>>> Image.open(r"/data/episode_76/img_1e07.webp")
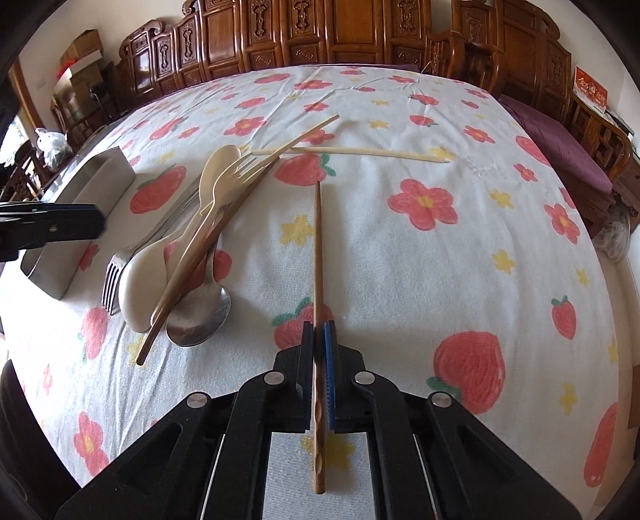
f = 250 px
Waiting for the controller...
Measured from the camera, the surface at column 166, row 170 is 24.4 cm away.
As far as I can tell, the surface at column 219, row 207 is 17.3 cm from the camera.
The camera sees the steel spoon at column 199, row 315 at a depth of 11.9 cm.
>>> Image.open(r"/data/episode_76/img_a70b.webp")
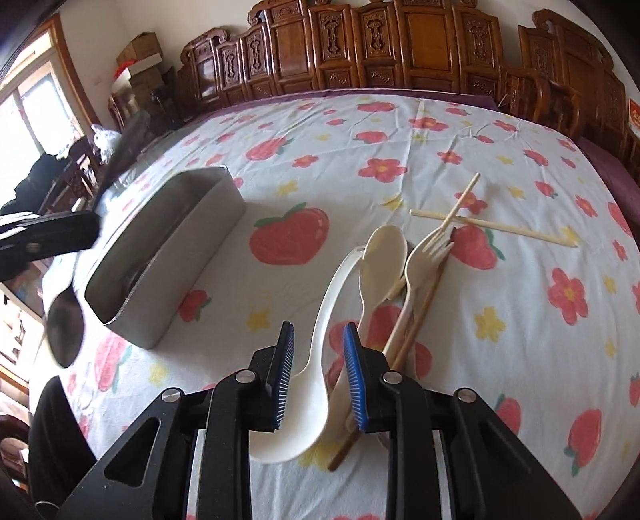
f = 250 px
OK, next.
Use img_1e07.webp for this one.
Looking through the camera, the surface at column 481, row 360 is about 11.0 cm away.
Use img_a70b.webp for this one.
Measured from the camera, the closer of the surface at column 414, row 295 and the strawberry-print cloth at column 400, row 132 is the surface at column 414, row 295.
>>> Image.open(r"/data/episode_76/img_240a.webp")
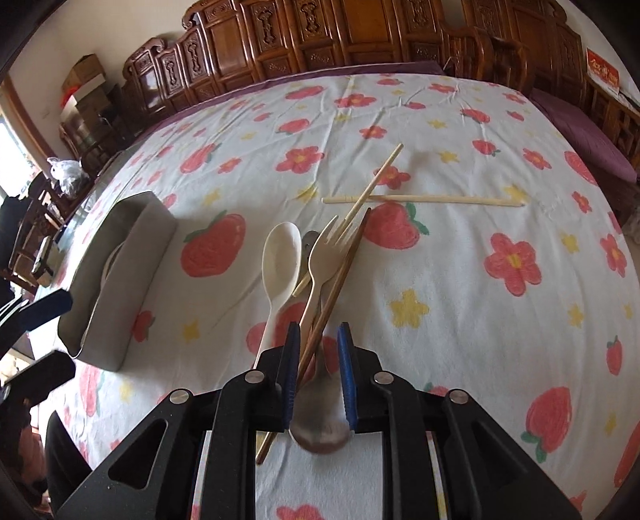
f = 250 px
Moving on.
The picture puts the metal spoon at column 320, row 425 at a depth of 13.0 cm.
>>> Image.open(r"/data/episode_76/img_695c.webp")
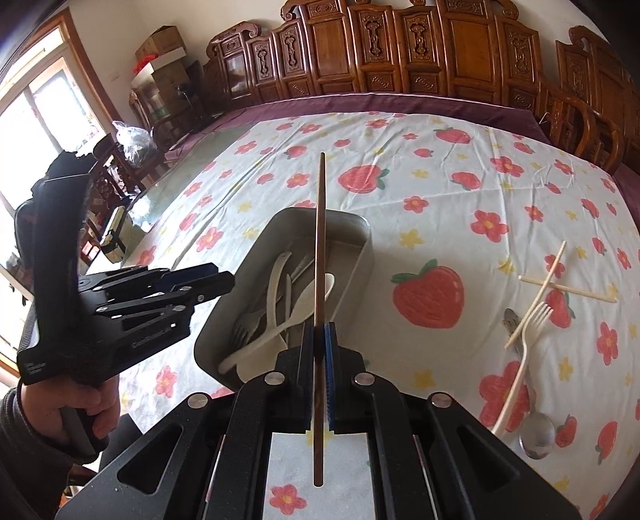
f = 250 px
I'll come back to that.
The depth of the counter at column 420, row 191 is 33.0 cm.
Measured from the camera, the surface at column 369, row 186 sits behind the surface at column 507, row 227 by 10.6 cm.
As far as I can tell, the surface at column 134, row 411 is 23.6 cm from the camera.
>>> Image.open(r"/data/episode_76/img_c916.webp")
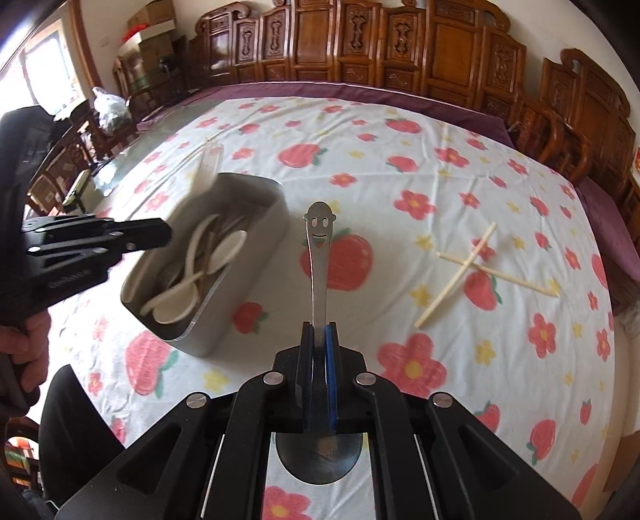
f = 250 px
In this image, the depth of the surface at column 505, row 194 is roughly 31.9 cm.
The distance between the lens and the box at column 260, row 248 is 25.0 cm.
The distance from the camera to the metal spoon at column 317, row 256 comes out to 14.5 cm.
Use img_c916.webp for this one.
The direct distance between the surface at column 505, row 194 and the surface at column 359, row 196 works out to 26.6 cm.
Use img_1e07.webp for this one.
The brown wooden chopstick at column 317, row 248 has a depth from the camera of 15.7 cm.
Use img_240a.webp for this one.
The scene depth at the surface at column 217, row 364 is 16.5 cm.
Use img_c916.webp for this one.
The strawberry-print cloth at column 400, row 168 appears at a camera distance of 35.5 cm.
